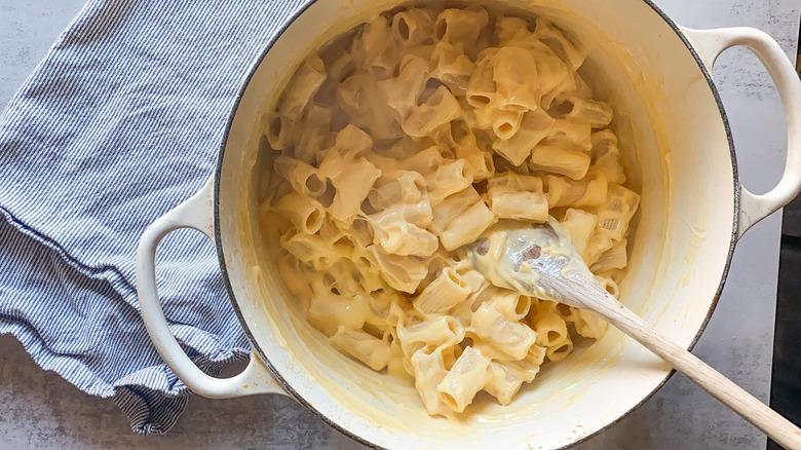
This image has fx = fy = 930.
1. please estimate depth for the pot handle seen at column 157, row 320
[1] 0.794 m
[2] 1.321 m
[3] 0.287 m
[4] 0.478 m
[4]
